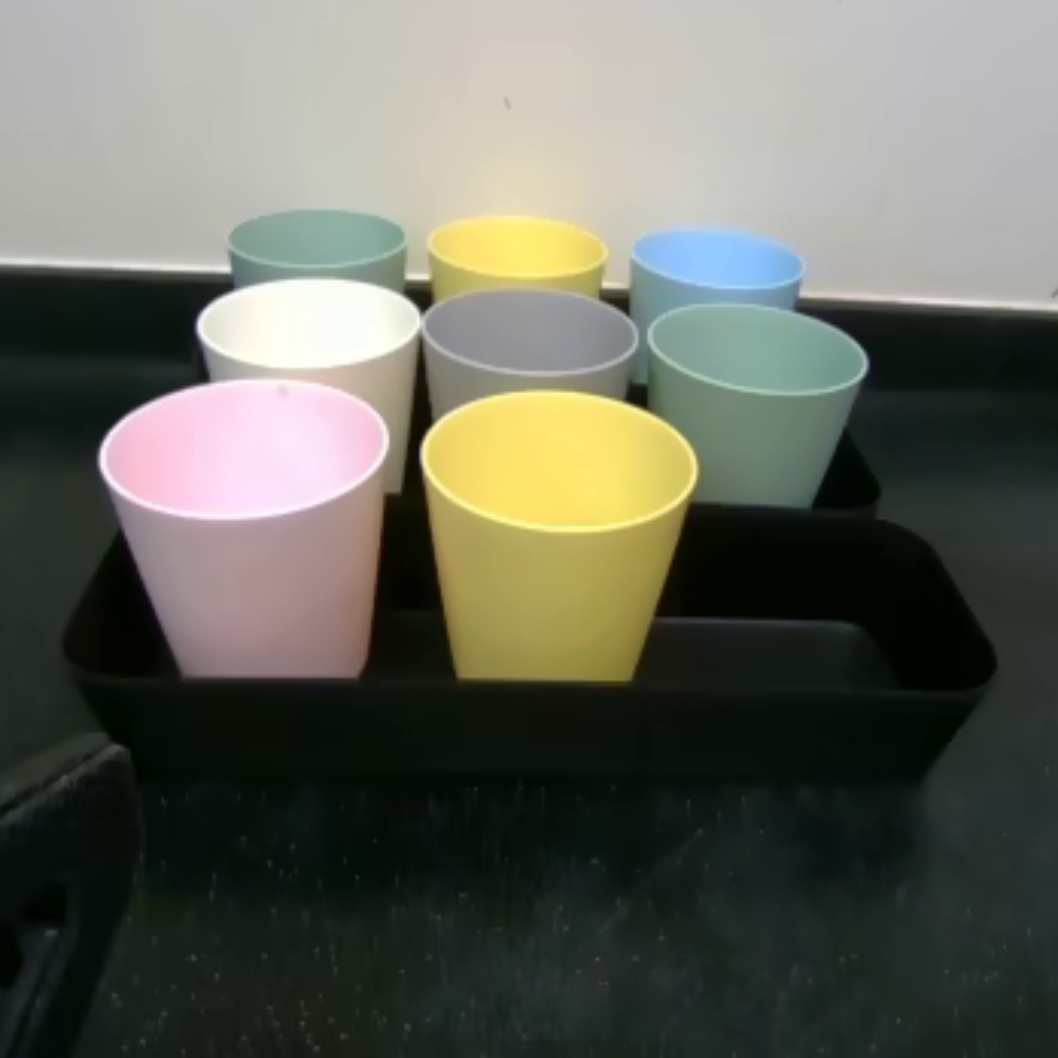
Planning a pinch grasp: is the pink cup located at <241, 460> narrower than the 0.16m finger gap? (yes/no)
yes
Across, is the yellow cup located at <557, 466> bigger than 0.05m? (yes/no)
yes
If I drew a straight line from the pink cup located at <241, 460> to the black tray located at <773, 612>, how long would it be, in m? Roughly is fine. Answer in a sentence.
The real-world distance between the pink cup located at <241, 460> and the black tray located at <773, 612> is approximately 0.19m.
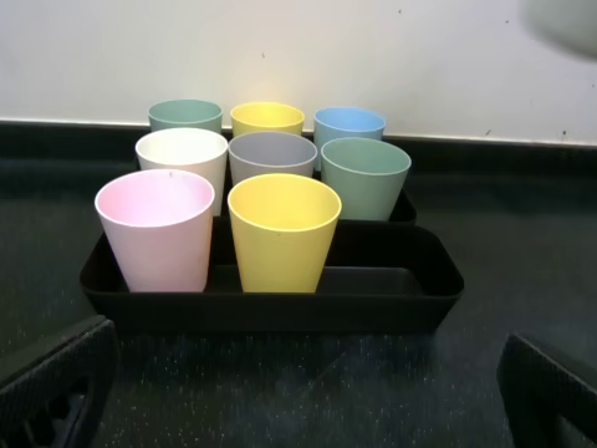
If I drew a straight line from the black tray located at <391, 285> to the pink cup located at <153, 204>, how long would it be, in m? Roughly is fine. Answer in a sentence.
The real-world distance between the black tray located at <391, 285> and the pink cup located at <153, 204> is approximately 0.20m.
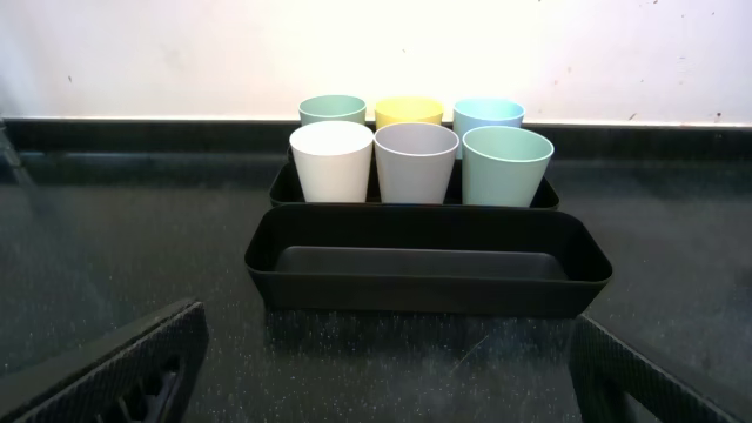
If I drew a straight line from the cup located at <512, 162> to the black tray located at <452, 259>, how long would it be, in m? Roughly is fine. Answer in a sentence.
The real-world distance between the cup located at <512, 162> and the black tray located at <452, 259> is approximately 0.10m.
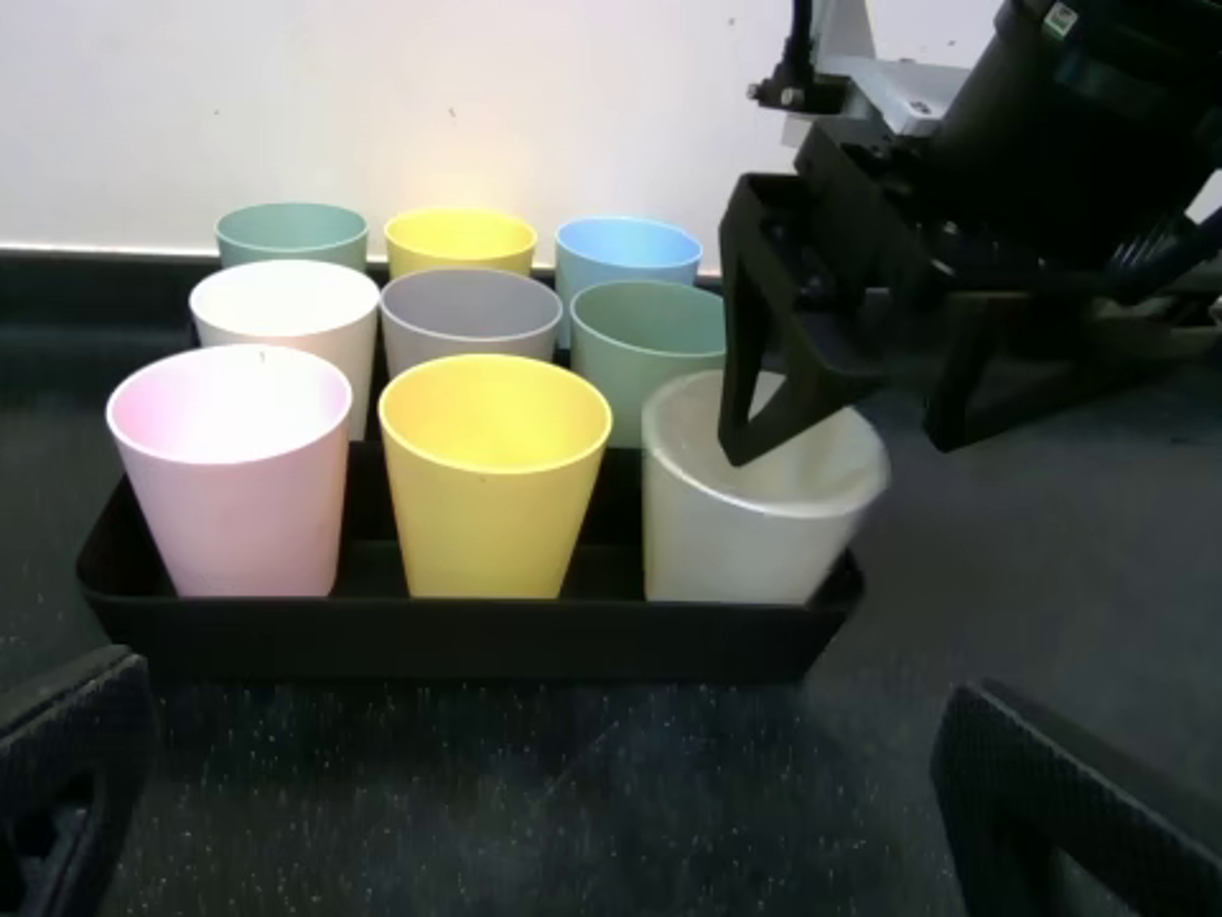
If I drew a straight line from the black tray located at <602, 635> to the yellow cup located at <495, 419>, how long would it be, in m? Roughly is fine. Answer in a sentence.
The real-world distance between the black tray located at <602, 635> and the yellow cup located at <495, 419> is approximately 0.08m.
